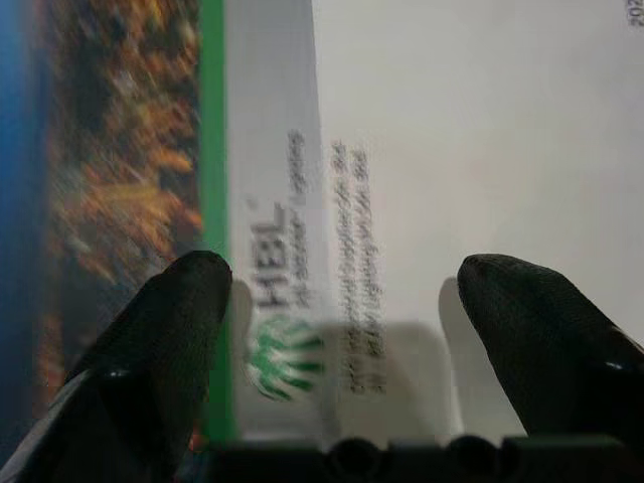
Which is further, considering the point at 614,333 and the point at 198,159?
the point at 198,159

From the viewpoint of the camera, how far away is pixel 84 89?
0.461 feet

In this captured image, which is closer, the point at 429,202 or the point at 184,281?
the point at 184,281

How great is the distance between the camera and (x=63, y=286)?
0.128 m

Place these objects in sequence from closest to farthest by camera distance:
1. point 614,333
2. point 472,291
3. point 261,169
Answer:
point 614,333, point 472,291, point 261,169

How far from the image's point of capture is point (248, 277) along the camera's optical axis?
0.122 meters

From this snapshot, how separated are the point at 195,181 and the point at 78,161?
0.040 meters

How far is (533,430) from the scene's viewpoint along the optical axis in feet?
0.249

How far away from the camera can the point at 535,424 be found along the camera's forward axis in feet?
0.246

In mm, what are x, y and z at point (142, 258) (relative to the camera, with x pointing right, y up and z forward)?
(-59, -6, 131)

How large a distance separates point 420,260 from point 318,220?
0.033m

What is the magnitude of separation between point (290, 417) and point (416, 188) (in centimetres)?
7.6

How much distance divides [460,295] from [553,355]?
0.166ft

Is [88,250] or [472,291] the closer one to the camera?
[472,291]

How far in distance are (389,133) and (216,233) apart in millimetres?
63

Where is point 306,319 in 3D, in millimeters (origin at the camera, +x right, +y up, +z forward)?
(-5, -23, 119)

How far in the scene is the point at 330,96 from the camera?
131 mm

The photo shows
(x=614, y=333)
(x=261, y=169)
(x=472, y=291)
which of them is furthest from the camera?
(x=261, y=169)

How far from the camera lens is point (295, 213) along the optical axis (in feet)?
0.411

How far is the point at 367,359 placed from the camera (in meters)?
0.116

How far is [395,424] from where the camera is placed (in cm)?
11.3

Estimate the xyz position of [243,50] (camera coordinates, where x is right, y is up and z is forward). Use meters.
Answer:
(-0.027, 0.063, 0.135)

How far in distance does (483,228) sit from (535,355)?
5.6 cm
